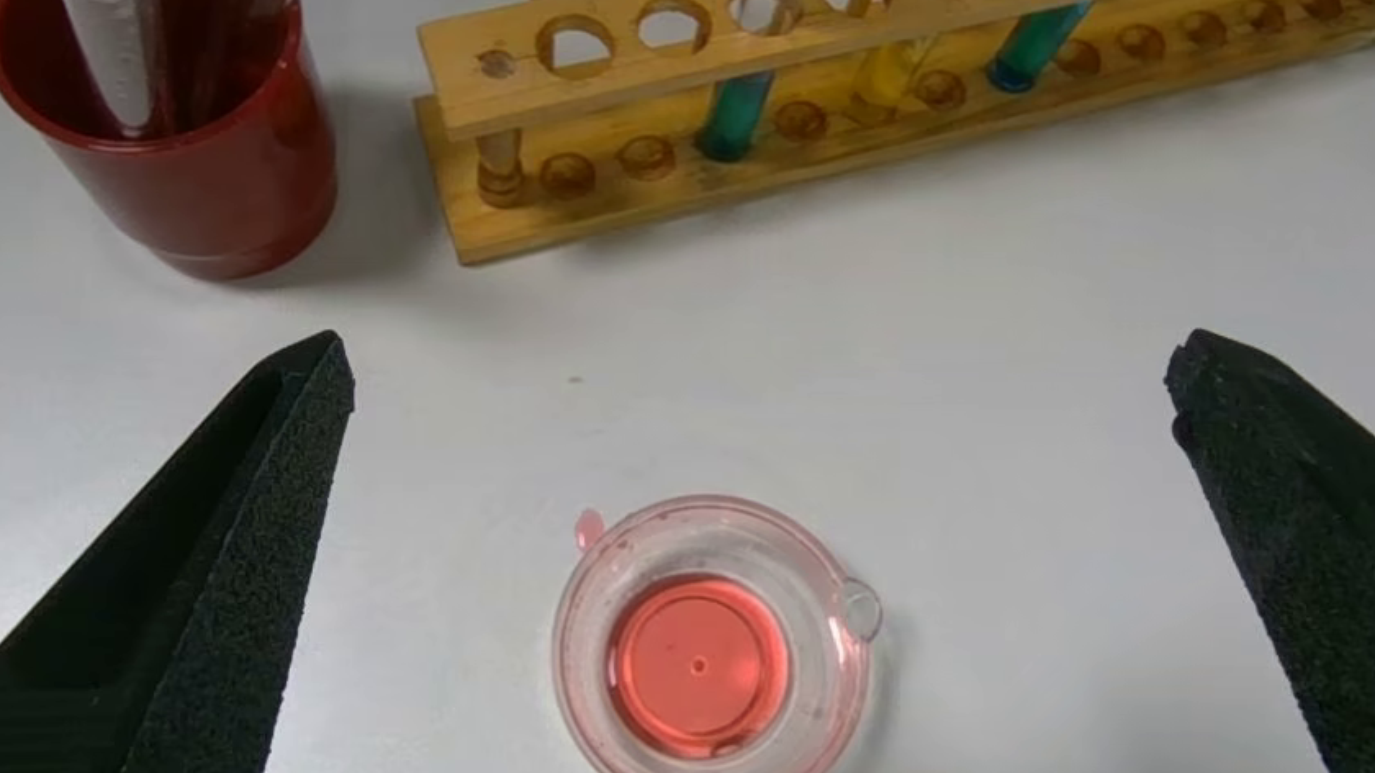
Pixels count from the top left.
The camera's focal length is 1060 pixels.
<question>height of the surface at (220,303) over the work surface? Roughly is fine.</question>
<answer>0 cm</answer>
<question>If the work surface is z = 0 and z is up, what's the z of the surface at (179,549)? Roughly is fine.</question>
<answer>25 cm</answer>
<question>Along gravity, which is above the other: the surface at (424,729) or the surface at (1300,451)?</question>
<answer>the surface at (1300,451)</answer>
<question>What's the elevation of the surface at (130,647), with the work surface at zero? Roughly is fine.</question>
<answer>25 cm</answer>
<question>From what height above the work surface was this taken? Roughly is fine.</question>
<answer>34 cm</answer>
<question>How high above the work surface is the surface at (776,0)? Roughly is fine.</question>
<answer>10 cm</answer>
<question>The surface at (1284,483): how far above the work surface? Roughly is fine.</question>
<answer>25 cm</answer>
